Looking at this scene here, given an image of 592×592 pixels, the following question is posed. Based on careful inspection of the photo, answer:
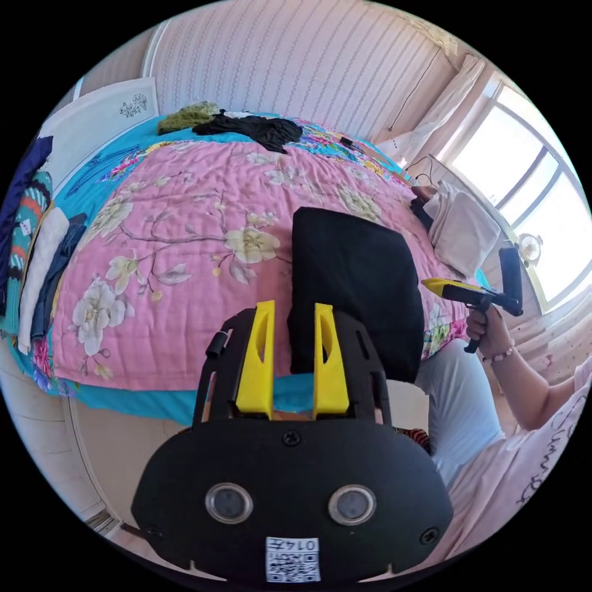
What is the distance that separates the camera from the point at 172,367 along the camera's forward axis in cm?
24.5

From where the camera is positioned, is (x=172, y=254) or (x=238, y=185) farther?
(x=238, y=185)

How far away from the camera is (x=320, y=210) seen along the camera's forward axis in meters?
0.418

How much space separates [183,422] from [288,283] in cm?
37.0

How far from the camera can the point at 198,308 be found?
29.3cm

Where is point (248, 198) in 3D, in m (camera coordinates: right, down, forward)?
(-0.156, -0.313, 0.460)

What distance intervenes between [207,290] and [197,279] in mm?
34

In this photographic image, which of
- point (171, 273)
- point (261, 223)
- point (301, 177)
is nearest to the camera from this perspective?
point (171, 273)

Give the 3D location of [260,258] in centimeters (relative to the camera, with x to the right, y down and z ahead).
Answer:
(-8.9, -9.8, 37.9)

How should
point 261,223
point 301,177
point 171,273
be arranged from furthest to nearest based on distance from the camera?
point 301,177 > point 261,223 > point 171,273

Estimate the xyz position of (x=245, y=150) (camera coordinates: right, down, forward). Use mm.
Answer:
(-264, -725, 621)

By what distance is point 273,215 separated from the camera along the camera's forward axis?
452mm

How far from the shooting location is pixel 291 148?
76.4cm

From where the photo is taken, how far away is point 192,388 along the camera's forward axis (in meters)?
0.250

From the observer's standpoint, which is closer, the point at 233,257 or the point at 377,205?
the point at 233,257

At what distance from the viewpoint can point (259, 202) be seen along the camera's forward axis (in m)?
0.464

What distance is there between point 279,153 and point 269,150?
55 millimetres

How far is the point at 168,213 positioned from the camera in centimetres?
35.3

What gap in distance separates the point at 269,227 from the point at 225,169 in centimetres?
37.6

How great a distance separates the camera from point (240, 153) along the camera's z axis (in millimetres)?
596

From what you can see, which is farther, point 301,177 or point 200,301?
point 301,177

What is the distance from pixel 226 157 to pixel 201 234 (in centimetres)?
50.9

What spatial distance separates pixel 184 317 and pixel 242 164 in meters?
0.645
